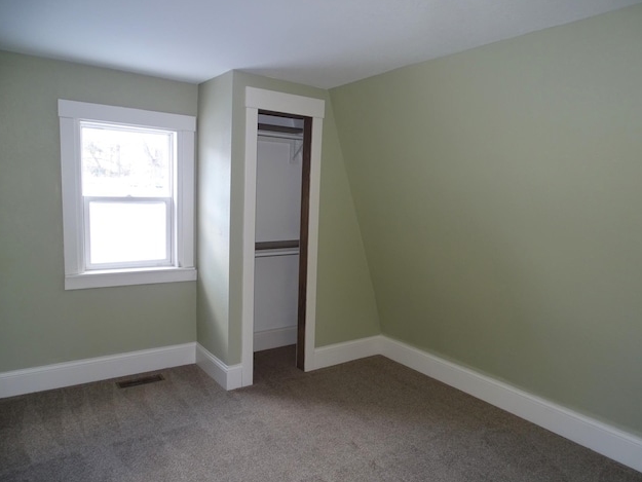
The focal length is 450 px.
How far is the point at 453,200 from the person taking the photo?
3027 millimetres

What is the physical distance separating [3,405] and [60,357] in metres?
0.45

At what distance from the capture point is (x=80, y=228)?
336 centimetres

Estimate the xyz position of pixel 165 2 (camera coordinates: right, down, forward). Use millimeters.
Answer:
(-711, -1093, 2051)

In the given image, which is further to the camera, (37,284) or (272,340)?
(272,340)

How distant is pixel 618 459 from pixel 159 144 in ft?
12.7

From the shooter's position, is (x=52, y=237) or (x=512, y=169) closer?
(x=512, y=169)

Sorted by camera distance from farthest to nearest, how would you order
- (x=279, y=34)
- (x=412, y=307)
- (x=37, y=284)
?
(x=412, y=307), (x=37, y=284), (x=279, y=34)

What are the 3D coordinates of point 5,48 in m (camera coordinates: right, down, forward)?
(-2.06, -1.26, 2.92)

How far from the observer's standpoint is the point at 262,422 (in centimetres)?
298

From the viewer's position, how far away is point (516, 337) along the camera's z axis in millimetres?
3151

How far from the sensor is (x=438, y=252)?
337 cm

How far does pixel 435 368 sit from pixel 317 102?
241 centimetres

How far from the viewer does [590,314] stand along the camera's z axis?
2644 mm

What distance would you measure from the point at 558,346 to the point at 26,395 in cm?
368

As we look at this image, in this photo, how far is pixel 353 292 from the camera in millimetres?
4102

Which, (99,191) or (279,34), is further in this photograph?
(99,191)

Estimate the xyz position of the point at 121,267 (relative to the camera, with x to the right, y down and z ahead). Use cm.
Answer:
(-161, 21, 360)

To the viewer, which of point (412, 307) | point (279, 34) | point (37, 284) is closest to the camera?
point (279, 34)

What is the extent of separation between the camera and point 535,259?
2.76 meters

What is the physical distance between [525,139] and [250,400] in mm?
2525

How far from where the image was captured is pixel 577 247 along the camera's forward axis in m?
2.50

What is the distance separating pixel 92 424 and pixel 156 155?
2059 mm
